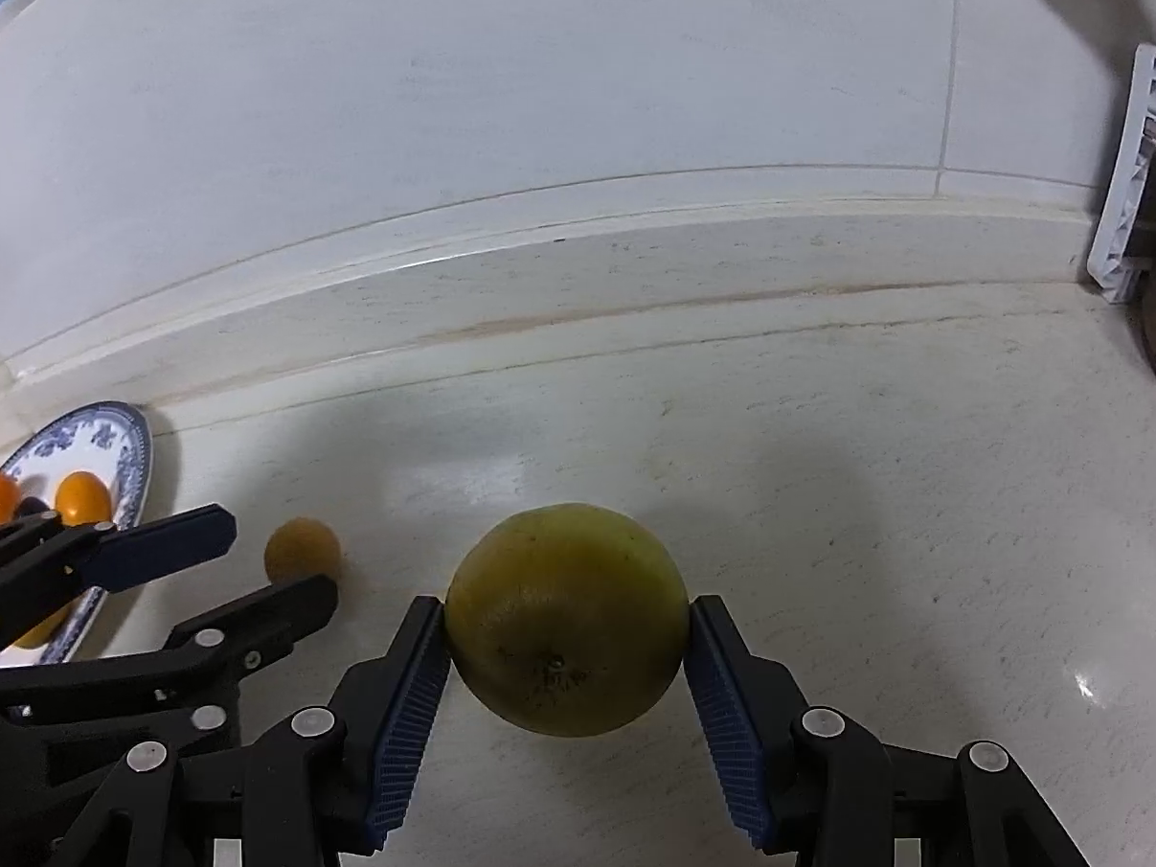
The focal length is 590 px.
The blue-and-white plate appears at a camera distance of 0.25m.
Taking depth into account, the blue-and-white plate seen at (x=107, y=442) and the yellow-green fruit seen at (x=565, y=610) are 0.30m apart.
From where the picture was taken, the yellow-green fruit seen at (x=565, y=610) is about 0.10m away.
